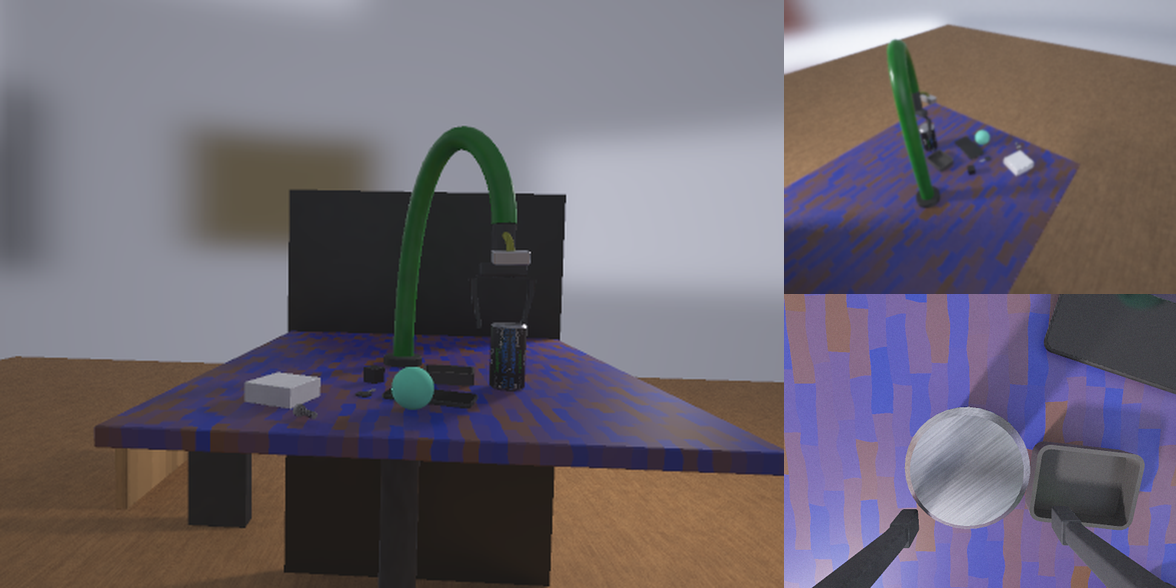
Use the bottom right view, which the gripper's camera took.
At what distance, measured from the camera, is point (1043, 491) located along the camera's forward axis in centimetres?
23.8

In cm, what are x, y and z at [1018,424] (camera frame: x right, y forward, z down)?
(4.0, 23.1, -1.7)

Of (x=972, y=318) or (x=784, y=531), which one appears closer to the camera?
(x=972, y=318)

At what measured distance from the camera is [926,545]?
0.252m

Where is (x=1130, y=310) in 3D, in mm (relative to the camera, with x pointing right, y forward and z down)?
(139, 207, -121)

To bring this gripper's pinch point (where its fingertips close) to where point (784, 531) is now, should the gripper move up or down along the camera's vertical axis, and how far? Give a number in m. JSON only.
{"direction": "down", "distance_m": 0.057}

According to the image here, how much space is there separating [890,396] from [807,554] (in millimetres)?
206

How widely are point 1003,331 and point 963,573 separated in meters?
0.265

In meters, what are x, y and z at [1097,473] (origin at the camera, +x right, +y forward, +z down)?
(0.123, 0.234, 0.034)

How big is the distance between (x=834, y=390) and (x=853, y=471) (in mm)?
86

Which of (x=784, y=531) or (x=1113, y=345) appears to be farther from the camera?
(x=784, y=531)

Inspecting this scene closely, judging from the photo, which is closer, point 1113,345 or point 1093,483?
point 1113,345

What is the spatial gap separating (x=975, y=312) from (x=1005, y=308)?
0.030 metres

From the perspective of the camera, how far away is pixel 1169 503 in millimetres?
241

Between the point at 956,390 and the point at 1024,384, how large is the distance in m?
0.069

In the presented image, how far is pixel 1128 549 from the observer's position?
24.9 cm

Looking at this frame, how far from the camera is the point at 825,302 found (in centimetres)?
21.7

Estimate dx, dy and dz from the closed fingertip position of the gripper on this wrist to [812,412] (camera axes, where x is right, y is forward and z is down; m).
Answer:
(-0.177, 0.102, -0.075)

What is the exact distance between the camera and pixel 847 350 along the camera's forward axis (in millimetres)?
224

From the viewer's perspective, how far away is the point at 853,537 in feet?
0.828

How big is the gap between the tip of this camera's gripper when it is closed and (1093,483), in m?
0.157

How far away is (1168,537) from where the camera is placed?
24.7 cm

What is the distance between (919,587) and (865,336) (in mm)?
278

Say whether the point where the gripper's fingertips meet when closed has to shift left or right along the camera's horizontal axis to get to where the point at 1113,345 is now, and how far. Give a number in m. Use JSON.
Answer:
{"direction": "right", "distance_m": 0.123}

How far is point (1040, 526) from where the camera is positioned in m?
0.247
